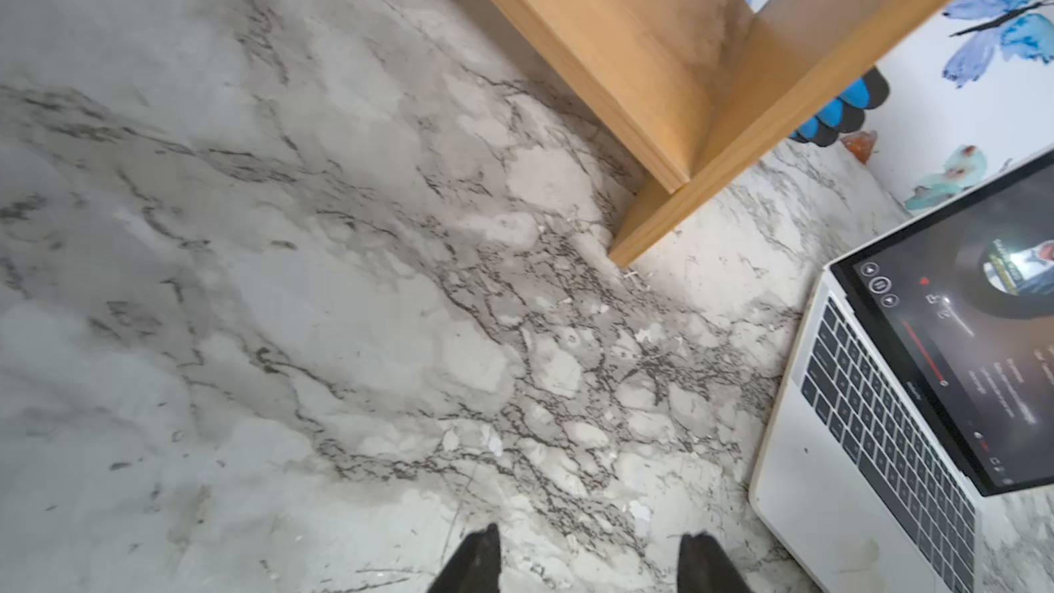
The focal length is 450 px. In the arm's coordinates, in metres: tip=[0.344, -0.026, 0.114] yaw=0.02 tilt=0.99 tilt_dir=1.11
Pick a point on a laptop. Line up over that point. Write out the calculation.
Laptop: at (1006, 357)
Going straight down, the gripper lands at: (434, 522)
Offset right in the picture ≈ 0.413 m
Offset up in the picture ≈ 0.100 m
Picture right, in the arm's axes = (cos(yaw), sin(yaw)) = (cos(0.02), sin(0.02)) = (1.000, 0.020)
Picture up, in the arm's axes = (-sin(yaw), cos(yaw)) = (-0.020, 1.000)
Move = offset right × picture right + offset up × picture up = 0.413 × (1.000, 0.020) + 0.100 × (-0.020, 1.000) = (0.411, 0.108) m
Goal = tip + move = (0.344, -0.026) + (0.411, 0.108) = (0.755, 0.082) m
Distance to move = √(0.411² + 0.108²) = 0.425 m
Lined up before moving (within 0.02 m)? 0.425 ≥ 0.02, so no
